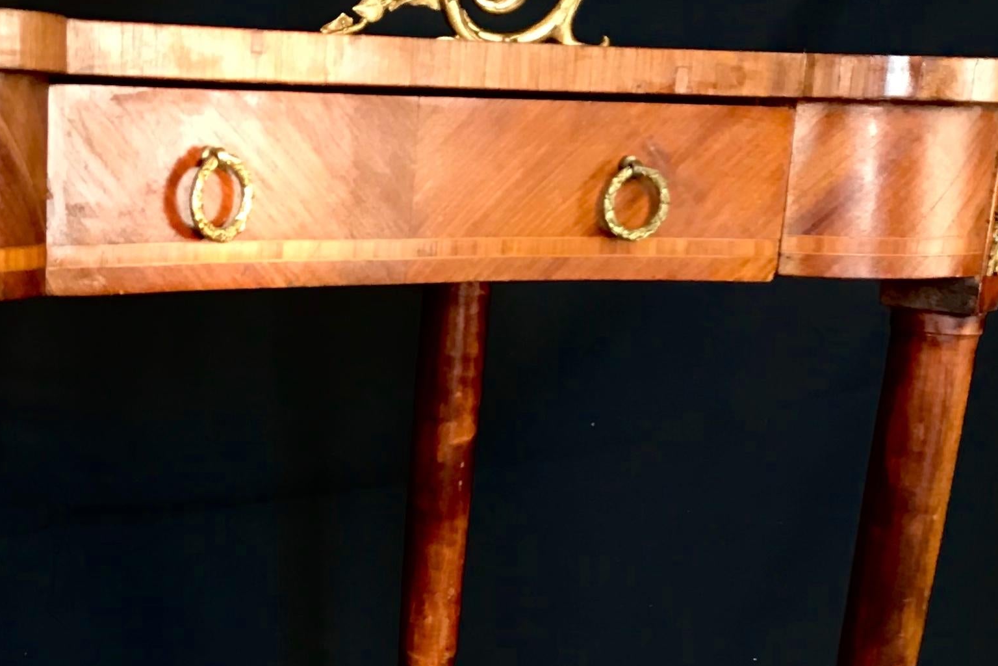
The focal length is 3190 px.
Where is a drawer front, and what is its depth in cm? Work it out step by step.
Pixel: (403, 190)
Edge pixels: (49, 190), (780, 190)
Span in the image = 780 − 49 = 731 px
Physical span ≈ 39.4 cm
Distance = focal length × physical span / span in the image = 3190 × 39.4 / 731 = 171.9 cm
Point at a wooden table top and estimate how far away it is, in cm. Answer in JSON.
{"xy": [116, 53], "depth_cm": 158.7}
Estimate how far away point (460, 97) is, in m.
1.732
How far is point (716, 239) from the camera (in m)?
1.829
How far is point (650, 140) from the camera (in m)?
1.797
